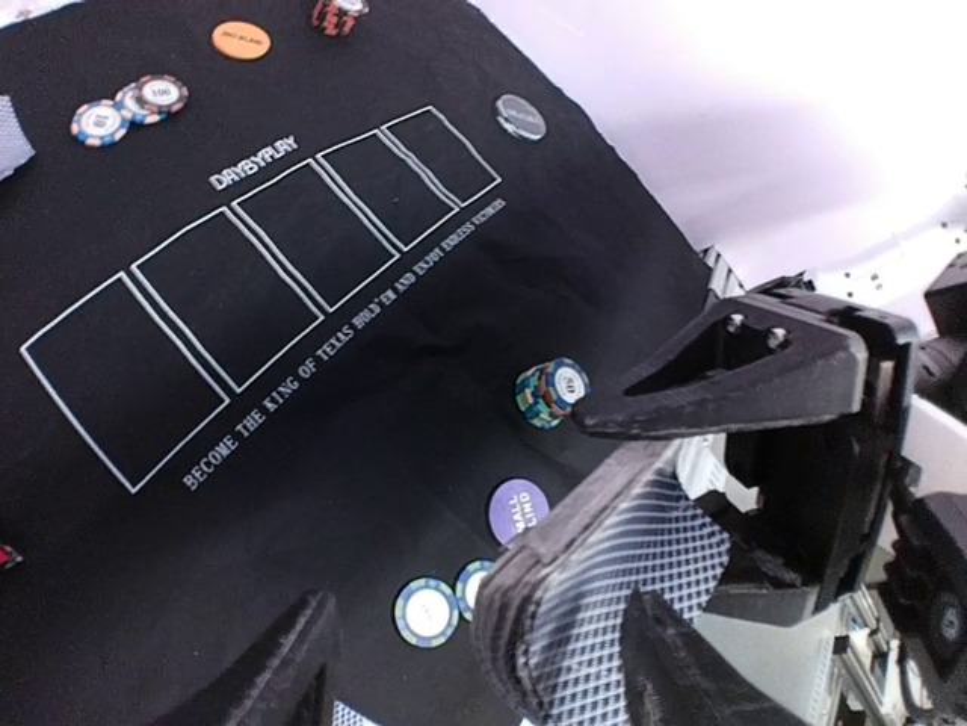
How far ahead of your fingertips is the deck at (665, 542), counting only the way the gripper faces? No need to be exact.
-> 3 centimeters
How far ahead of your fingertips is the purple button at (514, 507), counting only the way the gripper faces?
(1) 36 centimeters
(2) 18 centimeters
-> 2
Relative to the TCP, is the deck at (665, 542) off to the right?
(1) No
(2) Yes
-> 2
The purple button at (514, 507) is on the left or the right of the end effector?
(1) right
(2) left
-> 1
